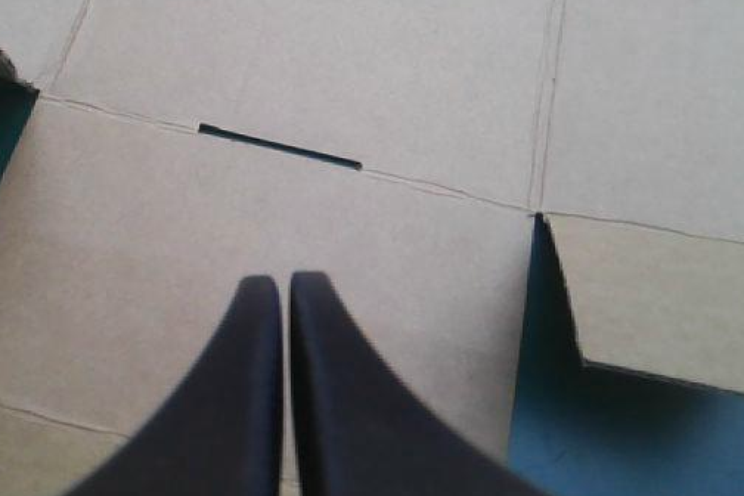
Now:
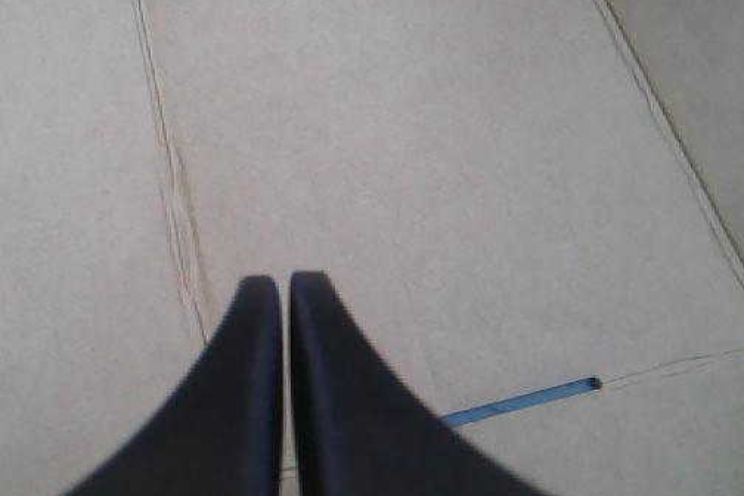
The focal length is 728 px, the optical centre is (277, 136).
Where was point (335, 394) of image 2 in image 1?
on the gripper
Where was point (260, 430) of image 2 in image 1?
on the gripper
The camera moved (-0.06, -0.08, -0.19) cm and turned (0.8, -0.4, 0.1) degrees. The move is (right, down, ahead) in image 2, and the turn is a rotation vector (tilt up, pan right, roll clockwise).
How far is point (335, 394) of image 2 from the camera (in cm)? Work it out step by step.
In image 1: it moves with the camera, so can't triangulate
Estimated depth ≈ 8.1 cm
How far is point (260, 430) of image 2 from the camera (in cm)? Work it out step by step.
In image 1: it moves with the camera, so can't triangulate
Estimated depth ≈ 7.4 cm
